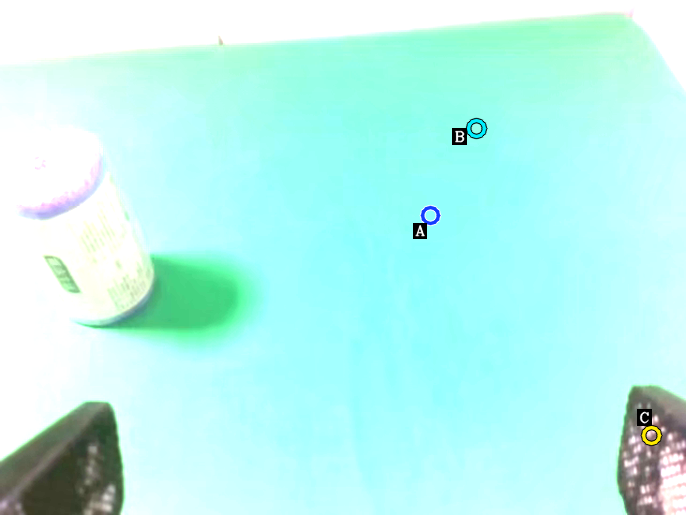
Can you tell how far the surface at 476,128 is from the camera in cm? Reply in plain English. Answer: It's 57.2 cm away.
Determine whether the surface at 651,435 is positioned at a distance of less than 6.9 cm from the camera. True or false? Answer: false
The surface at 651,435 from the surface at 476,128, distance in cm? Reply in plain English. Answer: I get 48.5 cm.
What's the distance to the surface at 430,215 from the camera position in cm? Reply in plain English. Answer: I'd say 50.7 cm.
